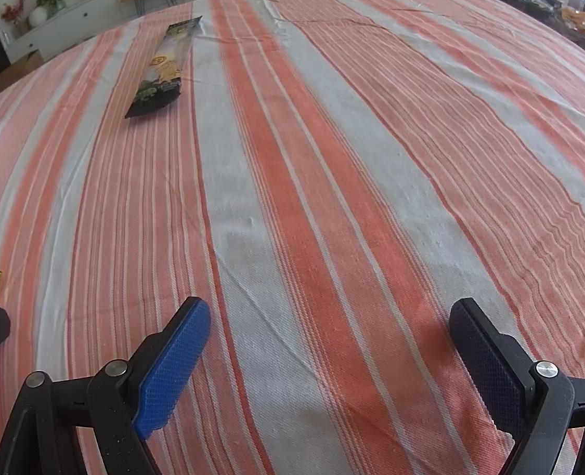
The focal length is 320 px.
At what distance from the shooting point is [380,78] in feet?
0.684

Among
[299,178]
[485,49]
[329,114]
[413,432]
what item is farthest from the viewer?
[485,49]

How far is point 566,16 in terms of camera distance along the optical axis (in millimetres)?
367

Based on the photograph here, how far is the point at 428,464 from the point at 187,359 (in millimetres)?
90

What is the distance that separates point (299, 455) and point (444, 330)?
0.072 m

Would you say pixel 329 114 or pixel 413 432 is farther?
pixel 329 114

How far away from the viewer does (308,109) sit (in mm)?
194

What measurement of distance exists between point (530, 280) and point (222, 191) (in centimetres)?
15.6

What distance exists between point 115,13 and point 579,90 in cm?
293.6

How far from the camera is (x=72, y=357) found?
11.8cm

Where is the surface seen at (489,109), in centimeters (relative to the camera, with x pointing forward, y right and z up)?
(18.1, 13.7, 8.9)

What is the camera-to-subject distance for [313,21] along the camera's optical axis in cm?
28.7

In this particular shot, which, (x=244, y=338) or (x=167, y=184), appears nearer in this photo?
(x=244, y=338)

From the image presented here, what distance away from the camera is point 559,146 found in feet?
0.516

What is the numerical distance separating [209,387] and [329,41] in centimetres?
28.4

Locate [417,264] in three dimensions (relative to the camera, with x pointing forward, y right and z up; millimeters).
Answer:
(128, 52, -12)

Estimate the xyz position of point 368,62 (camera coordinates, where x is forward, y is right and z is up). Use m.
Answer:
(0.226, 0.059, 0.142)

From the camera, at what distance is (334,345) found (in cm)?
11.4

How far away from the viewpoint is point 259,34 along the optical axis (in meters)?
0.277

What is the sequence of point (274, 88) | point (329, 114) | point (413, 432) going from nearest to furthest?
point (413, 432) < point (329, 114) < point (274, 88)

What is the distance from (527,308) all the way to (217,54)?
1.001ft

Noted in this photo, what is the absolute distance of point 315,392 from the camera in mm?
105
